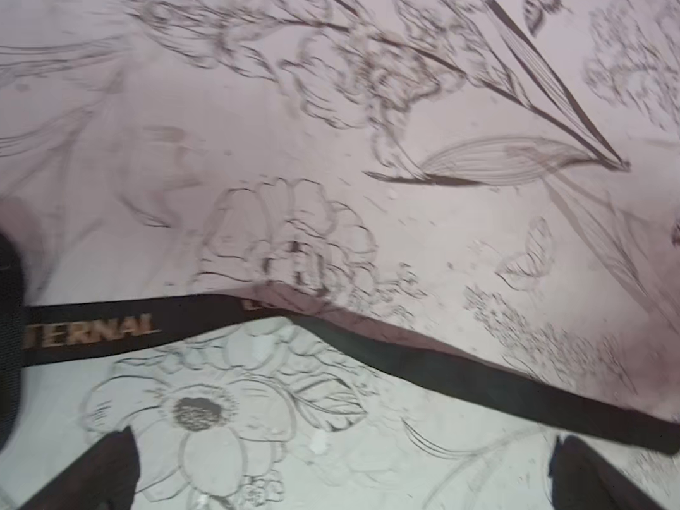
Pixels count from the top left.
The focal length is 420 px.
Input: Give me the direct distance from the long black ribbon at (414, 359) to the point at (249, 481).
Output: approximately 11.1 cm
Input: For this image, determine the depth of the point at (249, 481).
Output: approximately 22.2 cm
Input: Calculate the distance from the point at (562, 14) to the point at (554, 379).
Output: approximately 29.7 cm
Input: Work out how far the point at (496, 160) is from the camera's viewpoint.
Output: approximately 31.5 cm
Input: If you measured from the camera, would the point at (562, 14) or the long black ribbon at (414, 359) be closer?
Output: the long black ribbon at (414, 359)
